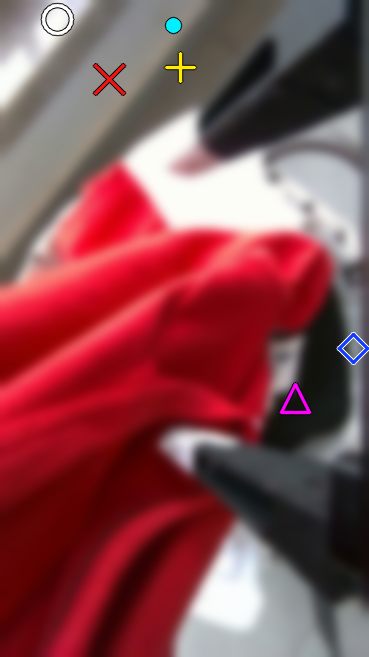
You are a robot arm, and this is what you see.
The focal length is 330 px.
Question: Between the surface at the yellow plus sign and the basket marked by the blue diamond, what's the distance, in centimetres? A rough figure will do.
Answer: Straight line: 65 centimeters.

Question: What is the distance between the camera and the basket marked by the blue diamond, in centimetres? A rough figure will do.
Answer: Roughly 31 centimeters from the viewpoint.

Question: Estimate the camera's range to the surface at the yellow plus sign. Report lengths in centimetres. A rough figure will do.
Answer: Roughly 64 centimeters.

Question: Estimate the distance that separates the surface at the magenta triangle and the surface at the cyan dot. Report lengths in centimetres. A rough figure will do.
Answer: The distance is about 61 centimeters.

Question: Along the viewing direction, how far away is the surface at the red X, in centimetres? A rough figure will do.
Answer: 48 centimeters, roughly.

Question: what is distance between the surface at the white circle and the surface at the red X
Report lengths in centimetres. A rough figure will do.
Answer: Straight line: 12 centimeters.

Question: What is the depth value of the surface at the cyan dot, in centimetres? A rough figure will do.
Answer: I'd say 53 centimeters.

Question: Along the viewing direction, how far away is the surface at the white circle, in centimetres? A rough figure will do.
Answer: Maybe 36 centimeters.

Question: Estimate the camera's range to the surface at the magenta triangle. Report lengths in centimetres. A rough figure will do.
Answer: Around 30 centimeters.

